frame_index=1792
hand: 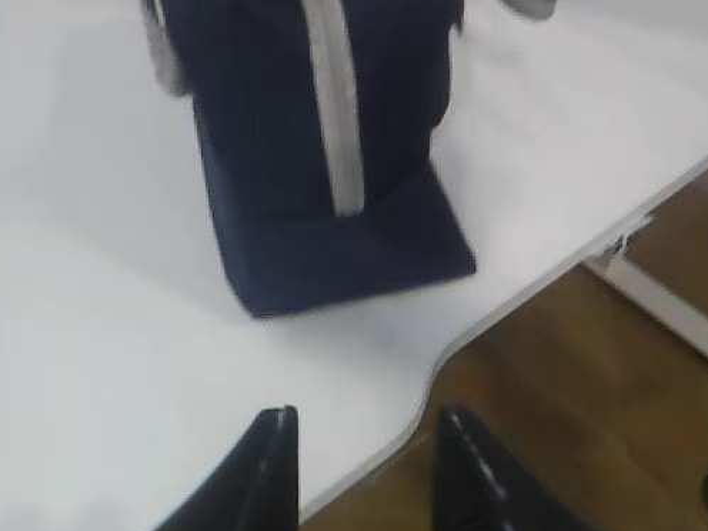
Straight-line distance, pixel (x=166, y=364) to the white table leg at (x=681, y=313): 42.0 inches.
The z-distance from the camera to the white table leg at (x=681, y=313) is 48.3 inches.
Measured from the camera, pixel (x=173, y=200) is 19.0 inches away.
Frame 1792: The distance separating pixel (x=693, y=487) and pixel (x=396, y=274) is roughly 35.1 inches.
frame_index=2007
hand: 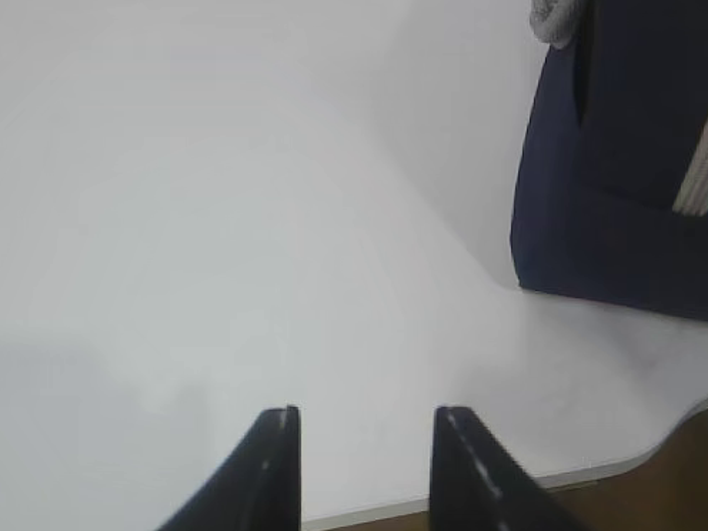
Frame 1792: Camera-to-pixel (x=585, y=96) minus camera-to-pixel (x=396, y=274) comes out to 5.1 inches.
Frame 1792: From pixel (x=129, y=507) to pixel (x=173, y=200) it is 8.3 inches.
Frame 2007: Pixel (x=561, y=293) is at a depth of 15.2 inches.
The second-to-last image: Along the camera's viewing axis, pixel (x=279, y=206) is 12.4 inches out.
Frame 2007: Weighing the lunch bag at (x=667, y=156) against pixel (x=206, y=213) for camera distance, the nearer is the lunch bag at (x=667, y=156).
